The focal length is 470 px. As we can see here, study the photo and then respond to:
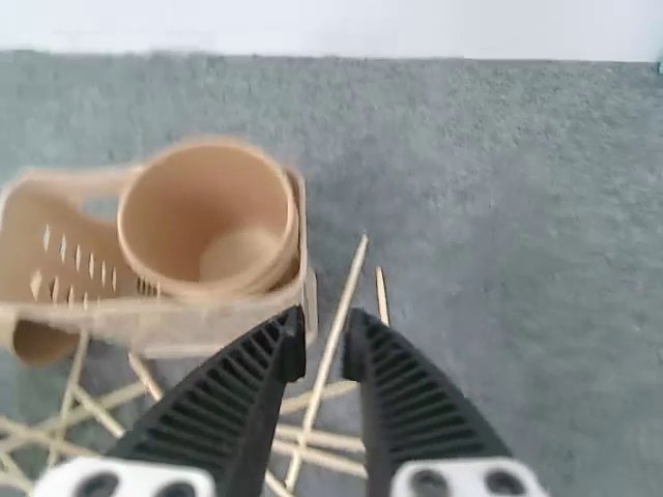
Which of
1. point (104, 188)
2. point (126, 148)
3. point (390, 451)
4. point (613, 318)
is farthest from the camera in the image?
point (126, 148)

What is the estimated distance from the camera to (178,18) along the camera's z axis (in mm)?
451

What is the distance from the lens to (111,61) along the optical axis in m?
0.472

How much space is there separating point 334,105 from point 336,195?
9.8 cm

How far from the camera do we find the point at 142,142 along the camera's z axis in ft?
1.425

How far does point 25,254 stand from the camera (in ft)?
0.794

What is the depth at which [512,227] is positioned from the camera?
0.396 meters

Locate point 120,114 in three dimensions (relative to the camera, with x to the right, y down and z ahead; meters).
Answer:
(-0.211, -0.129, 0.447)

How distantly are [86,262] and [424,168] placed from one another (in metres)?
0.277

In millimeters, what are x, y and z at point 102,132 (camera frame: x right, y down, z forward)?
(-225, -110, 439)

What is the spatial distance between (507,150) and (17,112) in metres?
0.466

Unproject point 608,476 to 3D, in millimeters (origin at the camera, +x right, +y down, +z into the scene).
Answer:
(186, 159, 326)

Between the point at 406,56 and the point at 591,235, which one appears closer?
the point at 591,235

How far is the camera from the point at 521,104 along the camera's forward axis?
1.462 ft

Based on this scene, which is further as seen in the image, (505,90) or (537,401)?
(505,90)

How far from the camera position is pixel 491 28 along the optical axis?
45.1 centimetres

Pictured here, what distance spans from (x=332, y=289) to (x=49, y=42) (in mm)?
384

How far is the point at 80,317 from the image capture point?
23.3 cm

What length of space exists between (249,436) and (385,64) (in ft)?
1.446

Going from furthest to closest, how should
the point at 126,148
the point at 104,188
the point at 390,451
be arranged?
the point at 126,148 → the point at 104,188 → the point at 390,451

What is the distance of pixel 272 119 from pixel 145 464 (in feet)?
1.314

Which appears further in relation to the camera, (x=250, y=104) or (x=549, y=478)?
(x=250, y=104)

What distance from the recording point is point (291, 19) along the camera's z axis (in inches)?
17.65
